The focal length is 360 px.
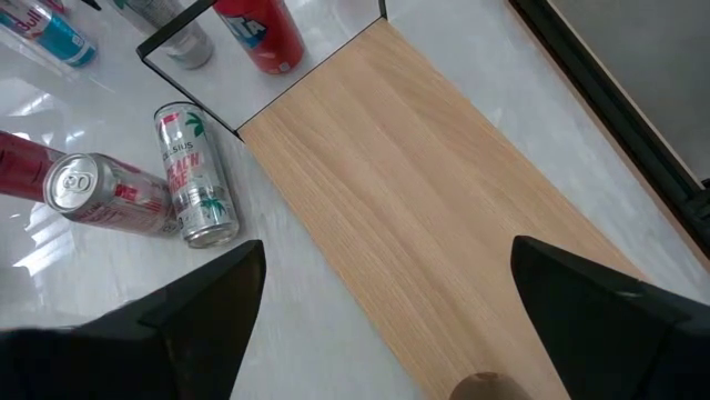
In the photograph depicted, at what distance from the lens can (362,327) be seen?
35.7 cm

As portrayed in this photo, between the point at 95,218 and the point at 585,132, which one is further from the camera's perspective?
the point at 585,132

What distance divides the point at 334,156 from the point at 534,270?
11.01 inches

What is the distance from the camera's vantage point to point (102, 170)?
12.45 inches

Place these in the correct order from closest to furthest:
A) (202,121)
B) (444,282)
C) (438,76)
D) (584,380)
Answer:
(584,380) < (444,282) < (438,76) < (202,121)

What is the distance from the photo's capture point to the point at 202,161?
37.7 cm

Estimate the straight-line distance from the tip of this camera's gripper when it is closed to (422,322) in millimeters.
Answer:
222

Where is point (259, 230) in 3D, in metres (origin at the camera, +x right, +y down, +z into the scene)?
(-0.103, 0.034, 0.404)

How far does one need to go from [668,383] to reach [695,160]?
376mm

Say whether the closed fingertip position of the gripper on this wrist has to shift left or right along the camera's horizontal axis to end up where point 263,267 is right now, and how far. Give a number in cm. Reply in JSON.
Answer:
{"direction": "left", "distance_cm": 3.6}

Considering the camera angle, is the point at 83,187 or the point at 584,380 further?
the point at 83,187

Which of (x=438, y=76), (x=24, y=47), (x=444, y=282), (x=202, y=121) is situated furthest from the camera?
(x=24, y=47)

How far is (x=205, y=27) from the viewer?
1.599ft

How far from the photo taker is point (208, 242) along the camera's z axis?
14.96 inches

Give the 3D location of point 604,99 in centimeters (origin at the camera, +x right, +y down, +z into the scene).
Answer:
(25.3, -10.0, 35.8)

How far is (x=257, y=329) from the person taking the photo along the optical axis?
37.8cm

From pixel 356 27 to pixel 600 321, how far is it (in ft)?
1.45

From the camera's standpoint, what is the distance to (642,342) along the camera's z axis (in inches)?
2.59

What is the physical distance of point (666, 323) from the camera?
0.206 feet

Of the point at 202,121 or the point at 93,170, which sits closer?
the point at 93,170

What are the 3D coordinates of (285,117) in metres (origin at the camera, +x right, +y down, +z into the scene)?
(-0.069, -0.087, 0.381)

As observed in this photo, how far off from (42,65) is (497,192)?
649 millimetres

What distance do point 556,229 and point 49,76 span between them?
682mm

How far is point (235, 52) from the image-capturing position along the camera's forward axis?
18.43 inches

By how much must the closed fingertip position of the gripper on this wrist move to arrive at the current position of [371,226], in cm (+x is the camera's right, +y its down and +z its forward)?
(0.8, 0.6, 22.9)

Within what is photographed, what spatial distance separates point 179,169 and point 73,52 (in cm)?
28.9

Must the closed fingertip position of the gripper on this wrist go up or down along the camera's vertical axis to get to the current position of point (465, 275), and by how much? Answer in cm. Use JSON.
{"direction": "down", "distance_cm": 4.7}
